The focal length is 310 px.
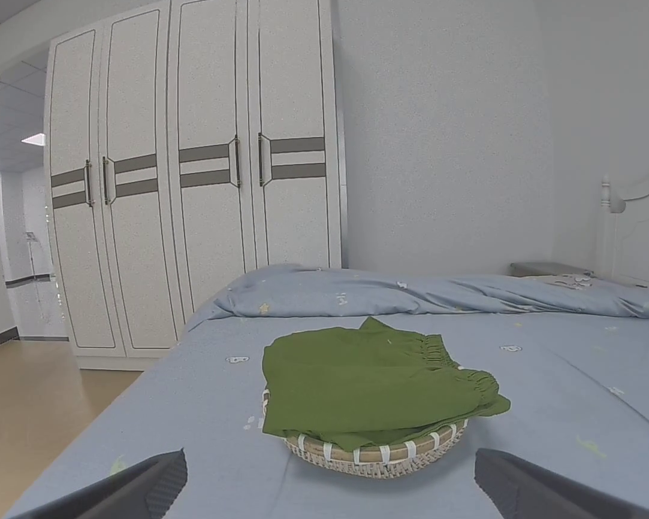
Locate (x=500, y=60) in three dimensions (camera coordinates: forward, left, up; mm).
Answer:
(1836, -1214, 1430)

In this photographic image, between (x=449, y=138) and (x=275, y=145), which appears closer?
(x=275, y=145)

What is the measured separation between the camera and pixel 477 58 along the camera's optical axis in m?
1.841

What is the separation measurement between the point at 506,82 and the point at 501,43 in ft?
1.001

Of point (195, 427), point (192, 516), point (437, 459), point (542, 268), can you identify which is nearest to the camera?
point (192, 516)

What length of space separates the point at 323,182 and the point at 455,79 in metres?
1.305

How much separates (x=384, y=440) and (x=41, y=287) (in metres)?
3.126

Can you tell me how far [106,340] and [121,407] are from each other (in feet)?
4.447

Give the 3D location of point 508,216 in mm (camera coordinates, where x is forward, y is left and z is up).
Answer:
(1964, -1260, 318)

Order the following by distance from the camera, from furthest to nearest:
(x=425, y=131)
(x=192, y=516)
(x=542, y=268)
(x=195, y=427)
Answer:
(x=425, y=131)
(x=542, y=268)
(x=195, y=427)
(x=192, y=516)

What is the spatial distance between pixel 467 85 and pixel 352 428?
228.8 centimetres

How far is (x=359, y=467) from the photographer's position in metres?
0.260

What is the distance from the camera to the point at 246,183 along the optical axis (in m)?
1.402

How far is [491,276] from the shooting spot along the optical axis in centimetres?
102.1

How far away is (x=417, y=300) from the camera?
944 mm

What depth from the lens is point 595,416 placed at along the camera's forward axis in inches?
13.55

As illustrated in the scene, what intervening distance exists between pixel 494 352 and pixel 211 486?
0.606m

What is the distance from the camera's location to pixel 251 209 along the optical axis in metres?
1.416

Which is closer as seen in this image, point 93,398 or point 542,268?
point 93,398

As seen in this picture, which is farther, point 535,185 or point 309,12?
point 535,185

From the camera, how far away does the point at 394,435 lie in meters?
0.268

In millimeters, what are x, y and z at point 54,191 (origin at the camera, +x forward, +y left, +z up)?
(1359, 1459, 413)

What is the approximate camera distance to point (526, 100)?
187.2cm
